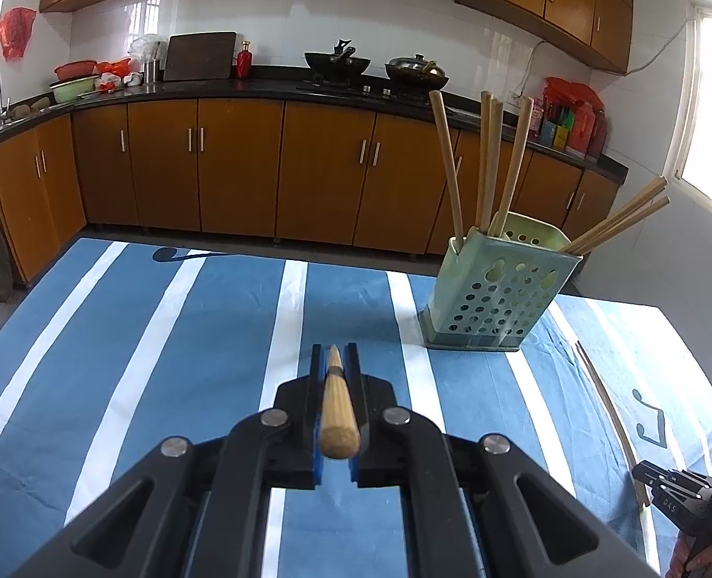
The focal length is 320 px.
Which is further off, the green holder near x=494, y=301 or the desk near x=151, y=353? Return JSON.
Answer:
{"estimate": "green holder"}
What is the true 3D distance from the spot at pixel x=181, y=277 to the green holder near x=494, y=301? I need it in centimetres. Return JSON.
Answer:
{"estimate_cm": 35.1}
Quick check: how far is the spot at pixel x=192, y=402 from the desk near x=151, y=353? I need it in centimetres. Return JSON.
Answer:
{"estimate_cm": 7.0}
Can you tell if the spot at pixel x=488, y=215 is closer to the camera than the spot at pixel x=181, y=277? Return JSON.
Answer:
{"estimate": true}
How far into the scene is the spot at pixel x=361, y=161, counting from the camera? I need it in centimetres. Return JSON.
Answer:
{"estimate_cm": 132.5}
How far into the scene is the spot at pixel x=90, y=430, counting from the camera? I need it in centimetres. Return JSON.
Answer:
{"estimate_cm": 17.8}
